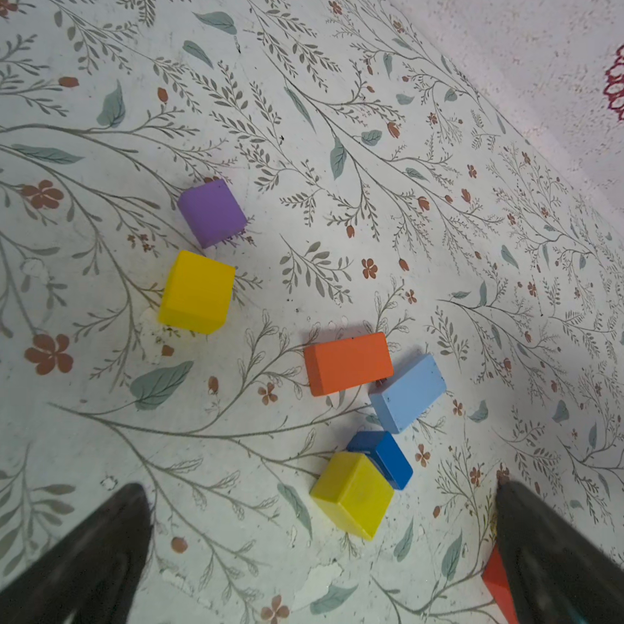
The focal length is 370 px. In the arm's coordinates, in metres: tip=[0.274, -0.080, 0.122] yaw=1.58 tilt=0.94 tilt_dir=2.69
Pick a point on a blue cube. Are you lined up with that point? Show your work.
Blue cube: pixel (373, 443)
Where the gripper would land if lowered vertically: (202, 471)
Offset right in the image ≈ 0.094 m
Offset up in the image ≈ 0.011 m
Image right, in the arm's axes = (cos(yaw), sin(yaw)) = (cos(1.58), sin(1.58)) = (-0.009, 1.000)
Image up, in the arm's axes = (-sin(yaw), cos(yaw)) = (-1.000, -0.009)
Move = offset right × image right + offset up × image up = 0.094 × (-0.009, 1.000) + 0.011 × (-1.000, -0.009) = (-0.012, 0.094) m
Target = tip + move = (0.274, -0.080) + (-0.012, 0.094) = (0.262, 0.014) m
Length of the move = √((-0.012)² + 0.094²) = 0.095 m
Lined up (within 0.02 m)? 0.095 ≥ 0.02, so no
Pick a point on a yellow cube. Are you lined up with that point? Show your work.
Yellow cube: pixel (352, 493)
Where the gripper would land if lowered vertically: (202, 471)
Offset right in the image ≈ 0.073 m
Offset up in the image ≈ -0.013 m
Image right, in the arm's axes = (cos(yaw), sin(yaw)) = (cos(1.58), sin(1.58)) = (-0.009, 1.000)
Image up, in the arm's axes = (-sin(yaw), cos(yaw)) = (-1.000, -0.009)
Move = offset right × image right + offset up × image up = 0.073 × (-0.009, 1.000) + (-0.013) × (-1.000, -0.009) = (0.012, 0.073) m
Target = tip + move = (0.274, -0.080) + (0.012, 0.073) = (0.286, -0.007) m
Length of the move = √(0.012² + 0.073²) = 0.074 m
Lined up (within 0.02 m)? 0.074 ≥ 0.02, so no
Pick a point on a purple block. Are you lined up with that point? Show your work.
Purple block: pixel (210, 209)
Where the gripper would land if lowered vertically: (202, 471)
Offset right in the image ≈ -0.014 m (measured parallel to the ground, though from here the point appears right of the landing spot)
Offset up in the image ≈ 0.134 m
Image right, in the arm's axes = (cos(yaw), sin(yaw)) = (cos(1.58), sin(1.58)) = (-0.009, 1.000)
Image up, in the arm's axes = (-sin(yaw), cos(yaw)) = (-1.000, -0.009)
Move = offset right × image right + offset up × image up = -0.014 × (-0.009, 1.000) + 0.134 × (-1.000, -0.009) = (-0.134, -0.015) m
Target = tip + move = (0.274, -0.080) + (-0.134, -0.015) = (0.140, -0.095) m
Length of the move = √((-0.134)² + (-0.015)²) = 0.135 m
Lined up (within 0.02 m)? 0.135 ≥ 0.02, so no
